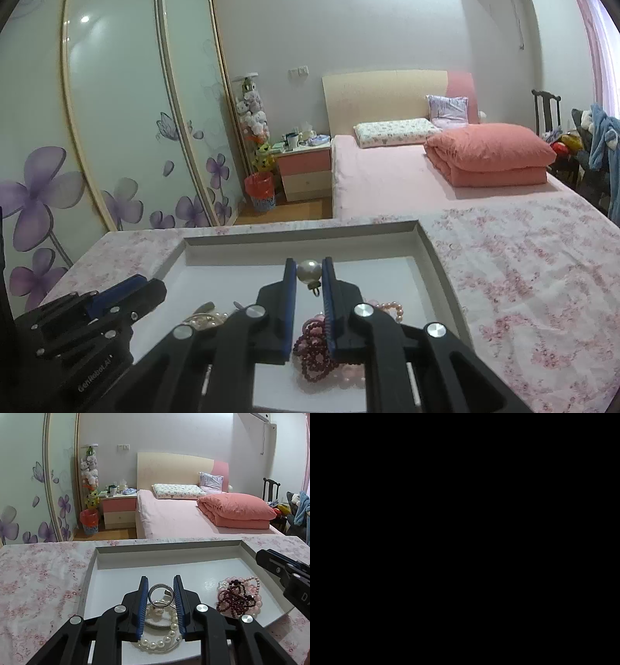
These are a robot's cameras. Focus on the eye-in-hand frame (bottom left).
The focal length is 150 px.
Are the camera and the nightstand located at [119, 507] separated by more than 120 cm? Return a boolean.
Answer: True
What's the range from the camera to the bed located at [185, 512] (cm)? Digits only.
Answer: 141.8
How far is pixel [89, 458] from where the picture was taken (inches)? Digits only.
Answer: 63.0
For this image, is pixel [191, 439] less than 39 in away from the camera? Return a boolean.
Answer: False
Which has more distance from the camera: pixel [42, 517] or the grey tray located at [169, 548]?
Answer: pixel [42, 517]
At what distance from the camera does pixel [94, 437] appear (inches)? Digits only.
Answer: 63.8
